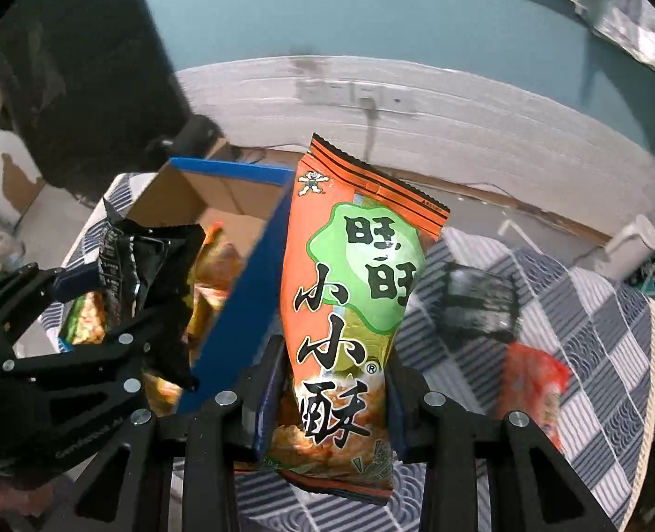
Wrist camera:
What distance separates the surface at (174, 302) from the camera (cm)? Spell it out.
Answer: fourteen centimetres
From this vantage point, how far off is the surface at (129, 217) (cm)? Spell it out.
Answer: thirty-three centimetres
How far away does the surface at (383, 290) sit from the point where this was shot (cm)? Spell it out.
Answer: ten centimetres
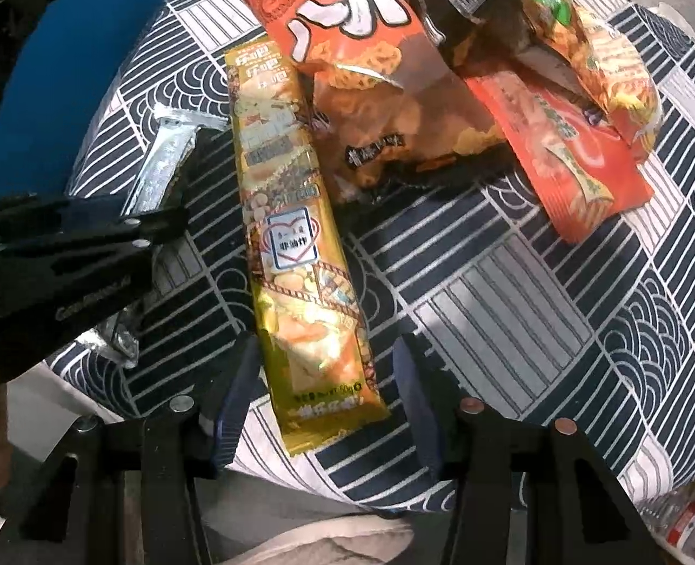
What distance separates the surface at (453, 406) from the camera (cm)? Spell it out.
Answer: eight centimetres
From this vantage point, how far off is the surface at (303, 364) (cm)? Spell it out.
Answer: twelve centimetres
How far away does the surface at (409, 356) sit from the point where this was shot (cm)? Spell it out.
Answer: ten centimetres
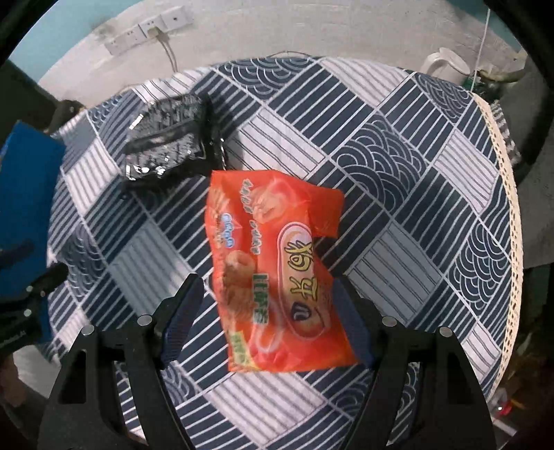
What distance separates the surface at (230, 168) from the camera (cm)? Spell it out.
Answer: seventeen centimetres
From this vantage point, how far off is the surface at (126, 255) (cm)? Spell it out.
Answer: seventeen centimetres
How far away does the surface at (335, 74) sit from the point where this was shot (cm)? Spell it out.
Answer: sixteen centimetres
